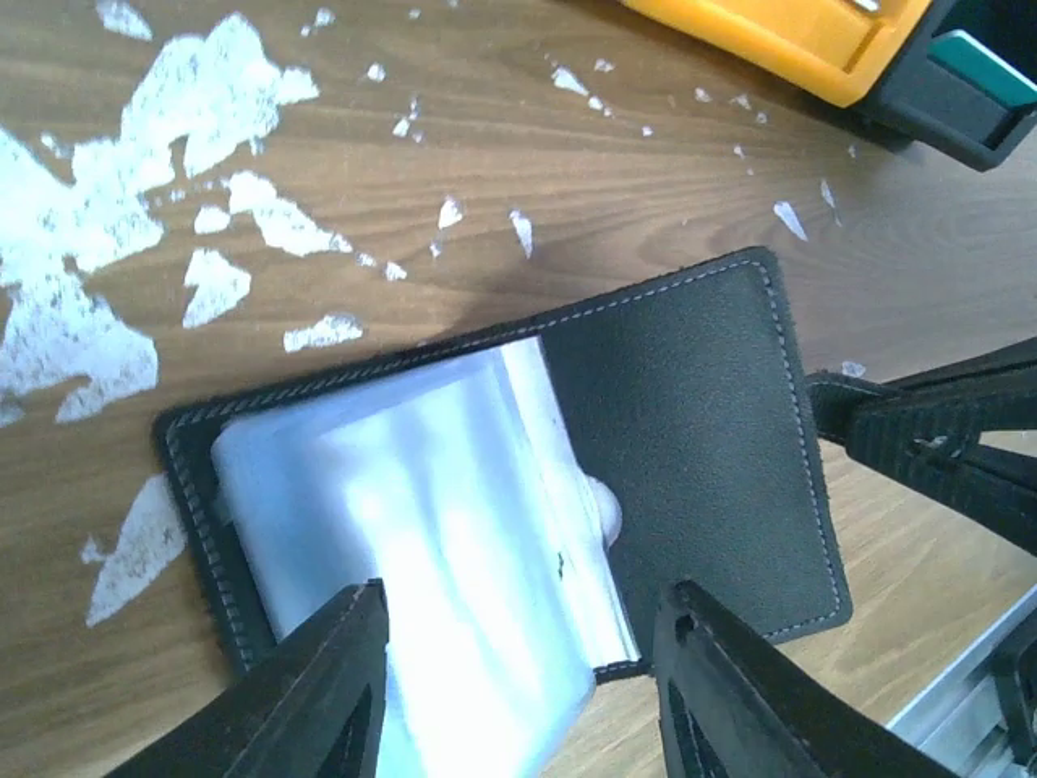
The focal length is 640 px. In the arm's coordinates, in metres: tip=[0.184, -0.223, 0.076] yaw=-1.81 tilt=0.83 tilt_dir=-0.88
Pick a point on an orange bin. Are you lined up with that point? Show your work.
Orange bin: pixel (830, 47)
Spot straight below the gripper: (409, 595)
Gap right in the image ≈ 0.152 m
Gap up in the image ≈ 0.181 m
Image right, in the arm's axes = (cos(yaw), sin(yaw)) = (cos(-1.81), sin(-1.81)) = (-0.237, -0.972)
Image up, in the arm's axes = (-sin(yaw), cos(yaw)) = (0.972, -0.237)
Move = gap right × image right + gap up × image up = 0.152 × (-0.237, -0.972) + 0.181 × (0.972, -0.237) = (0.140, -0.191) m
Target = tip + move = (0.184, -0.223) + (0.140, -0.191) = (0.324, -0.414) m
Distance to move = √(0.140² + (-0.191)²) = 0.237 m
Lined up (within 0.02 m)? 0.237 ≥ 0.02, so no
